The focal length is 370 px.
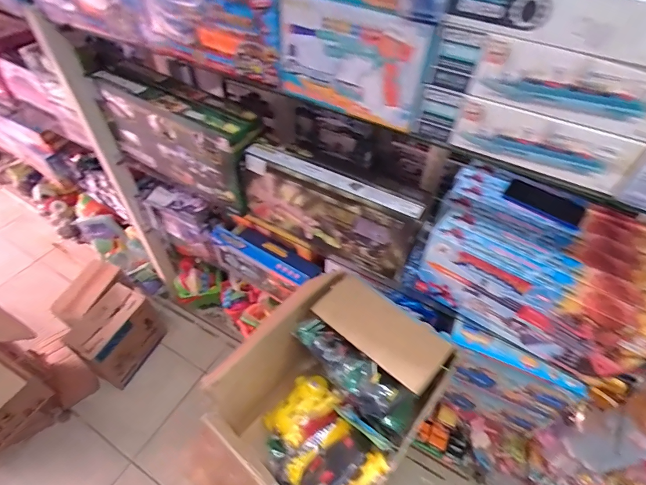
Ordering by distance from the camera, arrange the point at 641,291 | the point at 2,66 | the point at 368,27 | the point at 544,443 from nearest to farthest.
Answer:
the point at 368,27 → the point at 641,291 → the point at 544,443 → the point at 2,66

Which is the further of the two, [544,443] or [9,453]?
[9,453]

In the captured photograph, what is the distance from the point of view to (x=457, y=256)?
73.9cm

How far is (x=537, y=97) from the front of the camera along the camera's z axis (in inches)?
19.14

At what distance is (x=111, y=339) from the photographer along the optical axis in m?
1.354

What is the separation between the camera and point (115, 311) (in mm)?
1474

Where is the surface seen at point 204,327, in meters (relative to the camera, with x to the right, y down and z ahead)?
(-0.530, 0.379, 1.660)

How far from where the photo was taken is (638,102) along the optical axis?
0.435m

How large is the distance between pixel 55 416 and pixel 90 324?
370mm

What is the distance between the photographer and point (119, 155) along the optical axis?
1132mm

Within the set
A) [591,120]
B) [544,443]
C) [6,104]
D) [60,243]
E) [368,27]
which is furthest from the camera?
[60,243]

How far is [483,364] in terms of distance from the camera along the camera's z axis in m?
0.830

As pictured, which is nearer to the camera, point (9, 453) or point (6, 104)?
point (9, 453)

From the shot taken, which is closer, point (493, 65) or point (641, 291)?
point (493, 65)

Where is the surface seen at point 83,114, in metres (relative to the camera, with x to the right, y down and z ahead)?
(-0.694, -0.372, 1.074)

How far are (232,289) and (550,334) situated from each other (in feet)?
3.929

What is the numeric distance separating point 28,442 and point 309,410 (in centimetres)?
128.3

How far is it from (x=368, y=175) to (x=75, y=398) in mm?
1407

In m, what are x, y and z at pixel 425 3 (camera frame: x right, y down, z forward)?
(0.129, -0.301, 0.467)

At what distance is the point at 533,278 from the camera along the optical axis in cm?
67.0

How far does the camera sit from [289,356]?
85.5 cm

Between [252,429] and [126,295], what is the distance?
94.5 centimetres

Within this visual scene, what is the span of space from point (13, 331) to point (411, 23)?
159.1 centimetres
